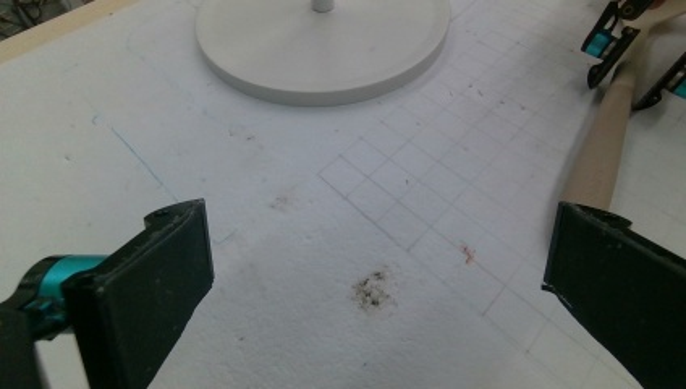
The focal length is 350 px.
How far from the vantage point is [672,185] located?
0.208 metres

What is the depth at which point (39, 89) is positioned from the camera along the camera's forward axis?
27.1 centimetres

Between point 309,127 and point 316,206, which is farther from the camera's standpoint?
point 309,127

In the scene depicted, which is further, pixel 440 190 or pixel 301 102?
pixel 301 102

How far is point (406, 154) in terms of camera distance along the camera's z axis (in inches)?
8.92

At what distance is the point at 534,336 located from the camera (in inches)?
6.64

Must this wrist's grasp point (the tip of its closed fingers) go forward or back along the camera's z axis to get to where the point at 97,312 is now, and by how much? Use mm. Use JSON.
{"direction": "back", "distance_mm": 59}

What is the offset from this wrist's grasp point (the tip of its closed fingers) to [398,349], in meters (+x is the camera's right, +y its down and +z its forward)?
(0.017, 0.066, 0.054)

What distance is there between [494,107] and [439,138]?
0.164 feet

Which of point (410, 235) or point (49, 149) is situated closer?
point (410, 235)

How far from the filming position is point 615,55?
237 mm

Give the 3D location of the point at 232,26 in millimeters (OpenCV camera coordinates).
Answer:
(-91, -137, 286)

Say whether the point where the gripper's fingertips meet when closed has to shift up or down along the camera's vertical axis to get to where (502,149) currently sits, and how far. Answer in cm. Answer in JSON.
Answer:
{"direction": "up", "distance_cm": 3.6}

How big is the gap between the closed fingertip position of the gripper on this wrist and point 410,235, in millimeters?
90

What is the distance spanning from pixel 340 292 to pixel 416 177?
0.084 metres

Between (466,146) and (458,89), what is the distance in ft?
0.172

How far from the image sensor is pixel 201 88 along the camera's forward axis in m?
0.265

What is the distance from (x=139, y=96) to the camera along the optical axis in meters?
0.263

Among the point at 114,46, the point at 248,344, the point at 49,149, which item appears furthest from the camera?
the point at 114,46

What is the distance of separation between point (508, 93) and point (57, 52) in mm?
366

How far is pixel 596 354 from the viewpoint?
0.164 meters

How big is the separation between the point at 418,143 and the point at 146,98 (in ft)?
0.666

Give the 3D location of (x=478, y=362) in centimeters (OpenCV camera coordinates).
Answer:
(6.3, 7.8, 16.4)

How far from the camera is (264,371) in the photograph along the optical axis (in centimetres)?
16.4

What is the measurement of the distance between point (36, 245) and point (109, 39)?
192 mm

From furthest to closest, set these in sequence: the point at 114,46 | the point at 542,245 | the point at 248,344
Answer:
1. the point at 114,46
2. the point at 542,245
3. the point at 248,344

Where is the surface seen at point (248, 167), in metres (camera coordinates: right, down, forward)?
(-0.061, -0.017, 0.225)
